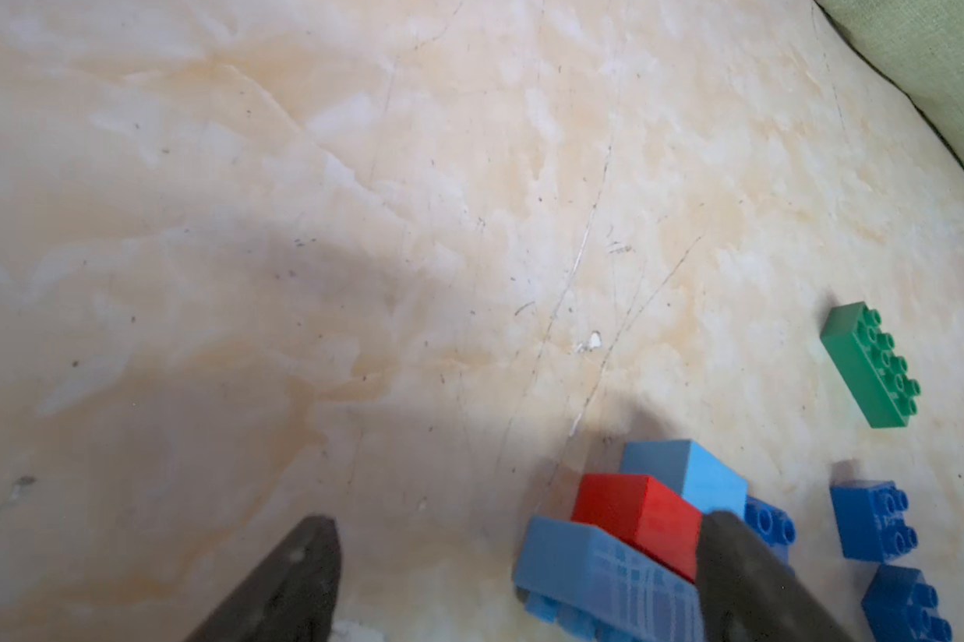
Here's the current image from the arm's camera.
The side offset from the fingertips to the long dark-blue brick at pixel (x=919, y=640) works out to 7.5 inches to the right.
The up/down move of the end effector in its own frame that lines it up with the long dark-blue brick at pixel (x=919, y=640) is 7.1 inches down.
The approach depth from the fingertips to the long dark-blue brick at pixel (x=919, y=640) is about 3.1 inches.
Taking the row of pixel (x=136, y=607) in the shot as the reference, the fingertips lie above it.
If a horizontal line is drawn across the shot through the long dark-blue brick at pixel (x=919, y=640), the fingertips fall above it.
